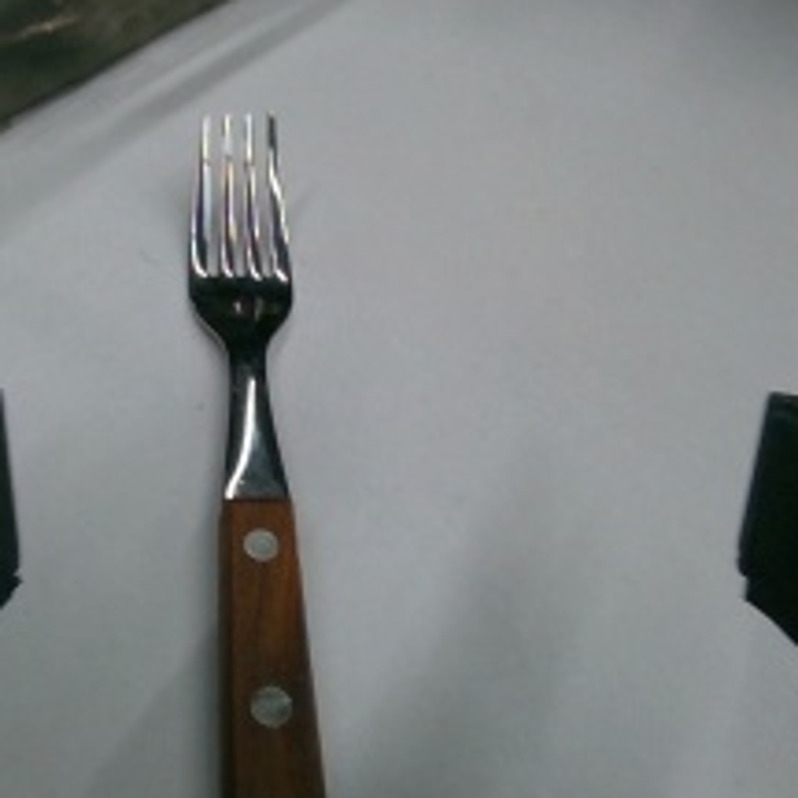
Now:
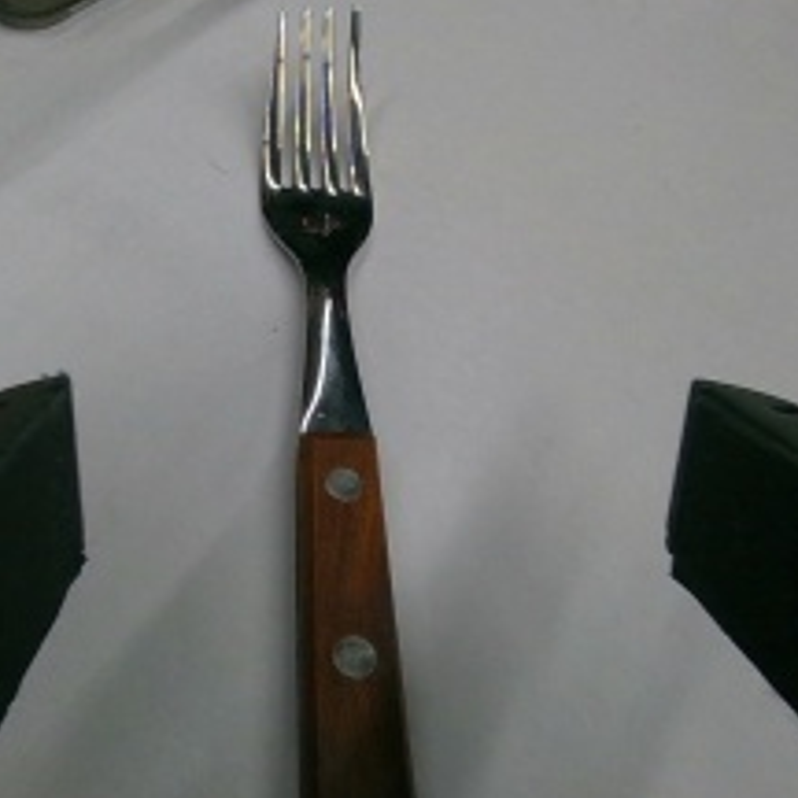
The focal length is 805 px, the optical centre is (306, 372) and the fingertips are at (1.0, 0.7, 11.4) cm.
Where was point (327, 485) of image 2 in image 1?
[246, 546]
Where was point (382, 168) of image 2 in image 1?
[302, 254]
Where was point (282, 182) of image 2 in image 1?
[209, 271]
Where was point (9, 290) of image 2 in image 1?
out of view
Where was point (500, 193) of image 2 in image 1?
[412, 274]
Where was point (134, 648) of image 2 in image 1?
[62, 711]
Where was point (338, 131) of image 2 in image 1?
[260, 222]
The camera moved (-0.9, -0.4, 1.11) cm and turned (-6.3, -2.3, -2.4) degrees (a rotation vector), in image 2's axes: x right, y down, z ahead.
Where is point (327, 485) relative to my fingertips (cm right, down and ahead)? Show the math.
In image 1: (246, 546)
Lens distortion: small
Corrected for the turn = (246, 546) rotated by (6.3, 2.3, 2.4) degrees = (274, 453)
Shift in x = 274 - 327 = -53 px
Pixels from centre = 274 - 306 = -32 px
Depth = (focal length * move right - pixels from centre * move ahead) / shift = (805 * (-0.9) - (-32) * 1.11) / (-53) = (-724.5 - (-35.52)) / (-53) = -688.98 / (-53) = 13.0 cm
Right of the camera = (x - centre x) * depth / focal length = (327 - 306) * 13.0 / 805 = 0.3 cm
Down from the camera = (y - centre y) * depth / focal length = (485 - 372) * 13.0 / 805 = 1.8 cm
From the fingertips = (right, down, depth) - fingertips = (0.3, 1.8, 13.0) - (1.0, 0.7, 11.4) = (-0.7, 1.1, 1.6) cm
Would closing now pinch that exact spot? maybe
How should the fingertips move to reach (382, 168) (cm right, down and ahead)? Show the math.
In image 1: (302, 254)
Lens distortion: small
Corrected for the turn = (302, 254) rotated by (6.3, 2.3, 2.4) degrees = (342, 162)
Shift in x = 342 - 382 = -40 px
Pixels from centre = 342 - 306 = 36 px
Depth = (focal length * move right - pixels from centre * move ahead) / shift = (805 * (-0.9) - 36 * 1.11) / (-40) = (-724.5 - 39.96) / (-40) = -764.46 / (-40) = 19.1 cm
Right of the camera = (x - centre x) * depth / focal length = (382 - 306) * 19.1 / 805 = 1.8 cm
Down from the camera = (y - centre y) * depth / focal length = (168 - 372) * 19.1 / 805 = -4.8 cm
From the fingertips = (right, down, depth) - fingertips = (1.8, -4.8, 19.1) - (1.0, 0.7, 11.4) = (0.8, -5.5, 7.7) cm
Would closing now pinch that exact spot? no
